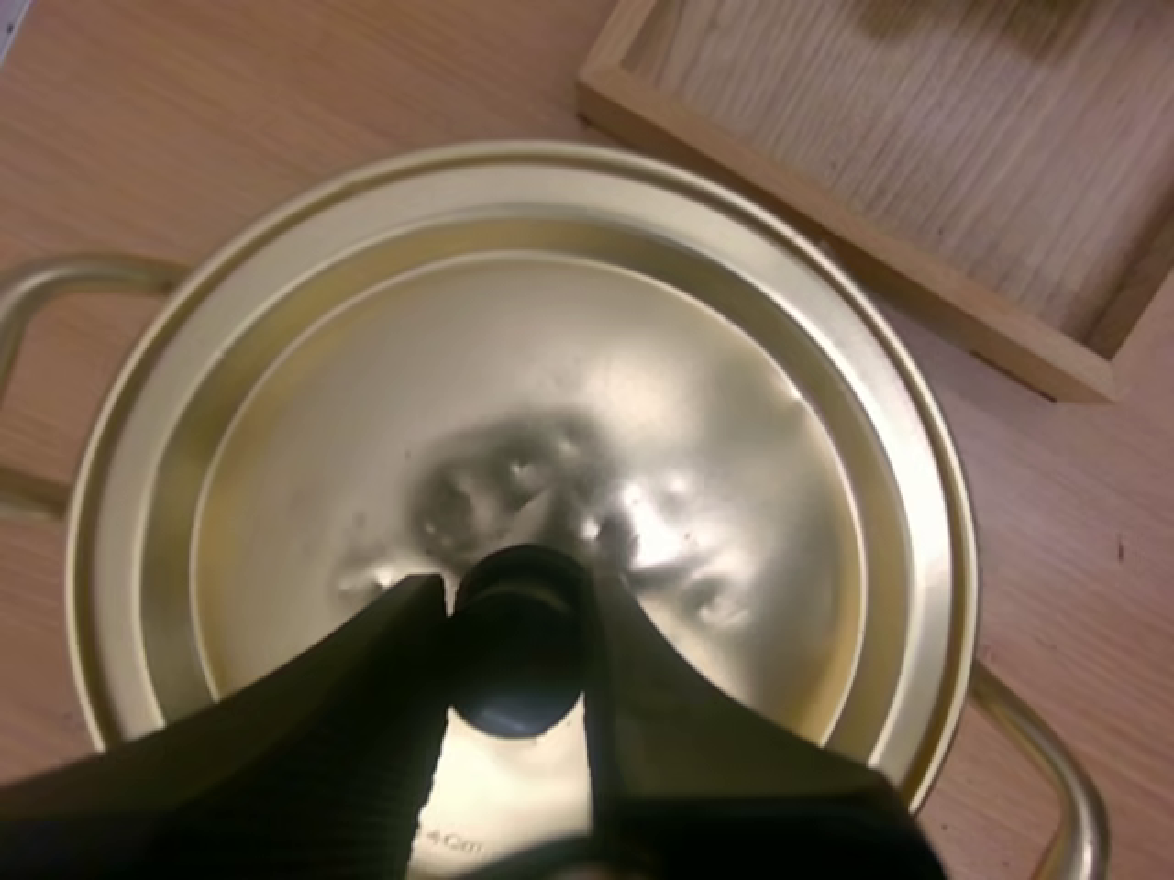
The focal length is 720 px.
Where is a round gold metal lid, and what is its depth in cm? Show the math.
Position in the image: (466, 352)
Edges: (99, 426), (964, 492)
Size in the image = sqrt((964 - 99)**2 + (492 - 426)**2) = 868 px
Physical size ~ 16.3 cm
Distance from the camera = focal length * physical size / size in the image = 720 * 16.3 / 868 = 13.5 cm
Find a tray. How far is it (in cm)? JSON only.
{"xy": [976, 151], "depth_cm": 19.0}
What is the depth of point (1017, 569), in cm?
20.9
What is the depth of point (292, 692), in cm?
8.0
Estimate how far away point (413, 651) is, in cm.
10.6
